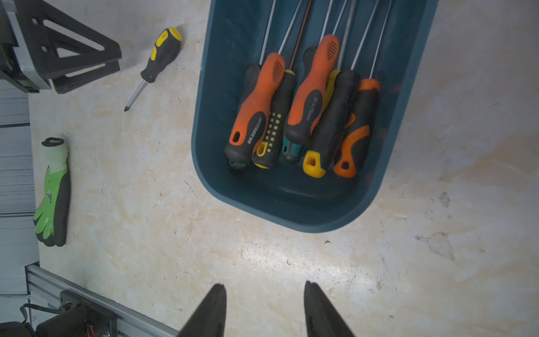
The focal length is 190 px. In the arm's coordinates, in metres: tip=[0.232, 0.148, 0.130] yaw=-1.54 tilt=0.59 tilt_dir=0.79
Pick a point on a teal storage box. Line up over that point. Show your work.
Teal storage box: at (291, 210)
Where the gripper would land: (313, 223)
Offset right in the image ~ -0.011 m
Offset up in the image ~ 0.020 m
Image right, in the arm's axes = (cos(yaw), sin(yaw)) = (cos(-1.54), sin(-1.54)) = (0.031, -1.000)
Image up, in the arm's axes = (-sin(yaw), cos(yaw)) = (1.000, 0.031)
Move = offset right * image right + offset up * image up = -0.011 * (0.031, -1.000) + 0.020 * (1.000, 0.031) = (0.020, 0.012) m
Target = tip + move = (0.232, 0.148) + (0.020, 0.012) = (0.252, 0.160) m
Length of the move = sqrt(0.020**2 + 0.012**2) = 0.023 m
Lined up to begin with (within 0.02 m)? 0.023 >= 0.02, so no
